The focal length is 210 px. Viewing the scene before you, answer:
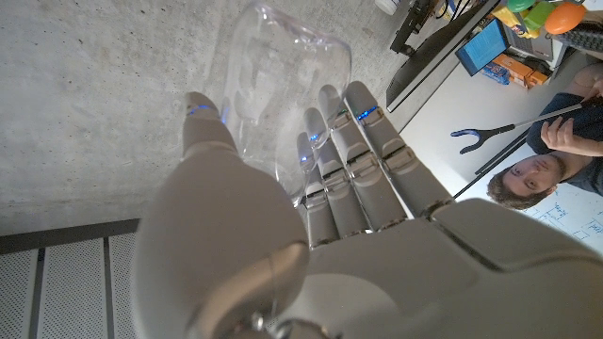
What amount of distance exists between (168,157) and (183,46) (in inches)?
19.39

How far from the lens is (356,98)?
0.399 ft

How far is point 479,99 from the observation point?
1715 mm

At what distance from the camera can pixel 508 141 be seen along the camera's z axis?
1498 millimetres

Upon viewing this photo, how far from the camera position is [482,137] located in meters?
0.875

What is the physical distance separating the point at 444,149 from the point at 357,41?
1307 mm

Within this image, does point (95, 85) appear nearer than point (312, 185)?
No

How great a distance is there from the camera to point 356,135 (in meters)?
0.116

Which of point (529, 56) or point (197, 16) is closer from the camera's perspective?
point (197, 16)

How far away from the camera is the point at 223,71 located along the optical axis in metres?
0.872

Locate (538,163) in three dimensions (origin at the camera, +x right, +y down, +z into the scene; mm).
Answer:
(1058, -68, 936)

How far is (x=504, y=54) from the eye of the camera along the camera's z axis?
142.6cm

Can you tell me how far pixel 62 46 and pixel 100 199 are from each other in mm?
637

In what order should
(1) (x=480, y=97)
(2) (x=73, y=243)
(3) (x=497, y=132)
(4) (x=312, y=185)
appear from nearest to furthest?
(4) (x=312, y=185), (3) (x=497, y=132), (2) (x=73, y=243), (1) (x=480, y=97)

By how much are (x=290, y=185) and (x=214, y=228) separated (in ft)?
0.244

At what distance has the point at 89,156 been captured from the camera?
840 millimetres

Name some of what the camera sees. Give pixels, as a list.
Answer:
- see-through bottle [284,75]

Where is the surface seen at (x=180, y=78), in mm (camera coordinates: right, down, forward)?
(-475, -363, 813)
